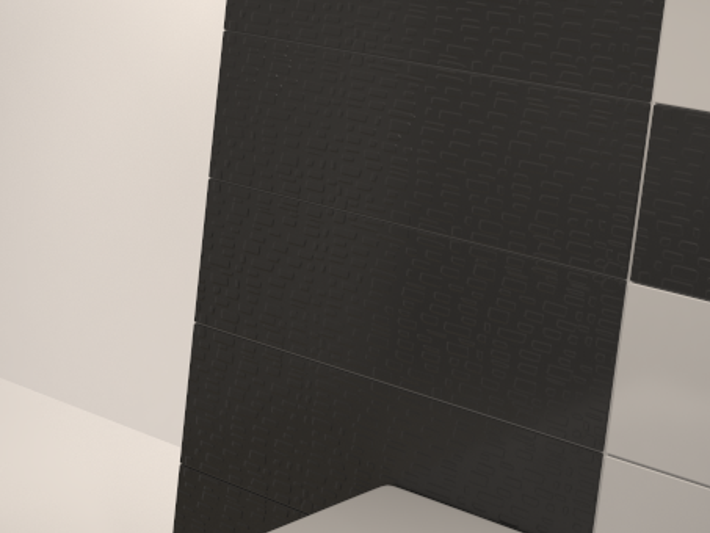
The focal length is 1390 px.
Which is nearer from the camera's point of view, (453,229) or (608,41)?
(608,41)

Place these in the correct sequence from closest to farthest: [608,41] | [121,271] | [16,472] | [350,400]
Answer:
[608,41], [350,400], [16,472], [121,271]

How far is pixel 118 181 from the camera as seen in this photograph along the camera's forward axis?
456cm

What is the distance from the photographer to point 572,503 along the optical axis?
225cm

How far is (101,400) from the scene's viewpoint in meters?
4.70

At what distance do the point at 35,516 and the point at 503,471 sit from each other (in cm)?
195

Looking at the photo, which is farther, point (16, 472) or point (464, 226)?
point (16, 472)

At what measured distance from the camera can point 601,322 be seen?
85.7 inches

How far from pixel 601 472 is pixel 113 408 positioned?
272 centimetres

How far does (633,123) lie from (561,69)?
6.0 inches

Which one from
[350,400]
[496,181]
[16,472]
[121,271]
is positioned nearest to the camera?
[496,181]

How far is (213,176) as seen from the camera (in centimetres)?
266

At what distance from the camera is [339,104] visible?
8.05 ft

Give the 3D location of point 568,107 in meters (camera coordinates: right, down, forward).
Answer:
(0.34, -0.25, 2.17)

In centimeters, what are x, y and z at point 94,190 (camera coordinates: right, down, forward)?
(-83, -25, 463)

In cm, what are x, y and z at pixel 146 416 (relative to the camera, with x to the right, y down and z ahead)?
(-65, 47, 458)

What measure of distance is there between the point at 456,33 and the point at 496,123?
17 centimetres

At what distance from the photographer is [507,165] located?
2.25 metres

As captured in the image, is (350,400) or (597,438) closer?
(597,438)

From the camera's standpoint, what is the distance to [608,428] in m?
2.20

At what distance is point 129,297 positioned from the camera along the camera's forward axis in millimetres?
4577

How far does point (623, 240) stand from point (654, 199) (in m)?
0.09

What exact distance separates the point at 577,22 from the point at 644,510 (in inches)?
30.3
